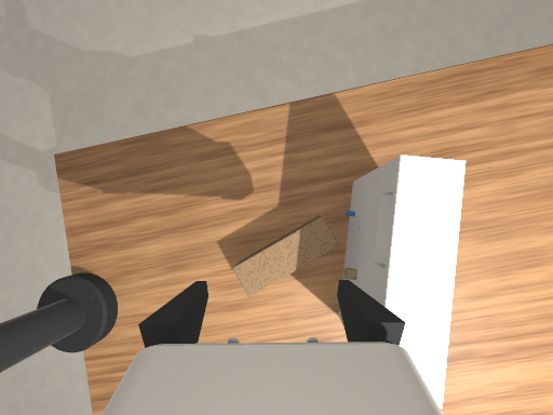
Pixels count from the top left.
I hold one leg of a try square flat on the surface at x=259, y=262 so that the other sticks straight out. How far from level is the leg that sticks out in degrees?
90

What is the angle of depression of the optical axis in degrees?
86

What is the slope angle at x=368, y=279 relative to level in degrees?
90

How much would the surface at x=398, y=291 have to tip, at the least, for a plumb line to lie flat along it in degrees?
90

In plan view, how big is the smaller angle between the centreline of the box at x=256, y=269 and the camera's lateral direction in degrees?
30

